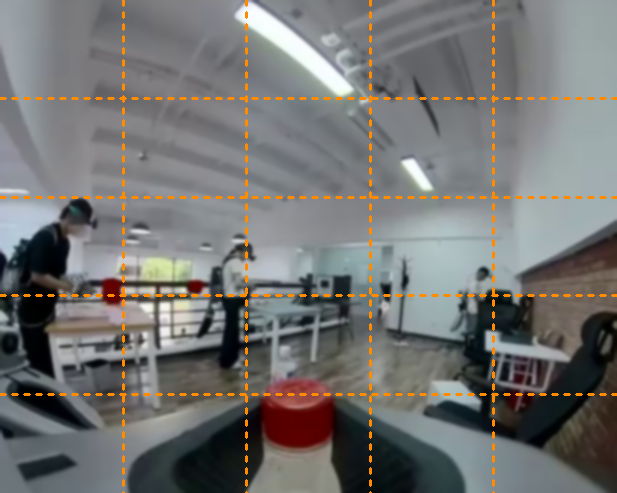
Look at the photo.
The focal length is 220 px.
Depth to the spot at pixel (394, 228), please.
5.16 m
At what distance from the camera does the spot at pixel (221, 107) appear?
3.11 m
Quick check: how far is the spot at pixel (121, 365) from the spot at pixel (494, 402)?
4.28 m
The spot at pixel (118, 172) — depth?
4.23 m
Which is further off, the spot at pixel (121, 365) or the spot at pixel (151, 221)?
the spot at pixel (151, 221)
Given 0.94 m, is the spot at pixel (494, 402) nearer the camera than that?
nope
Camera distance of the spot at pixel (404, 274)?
4.80 m
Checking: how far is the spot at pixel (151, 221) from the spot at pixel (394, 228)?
6.71 m
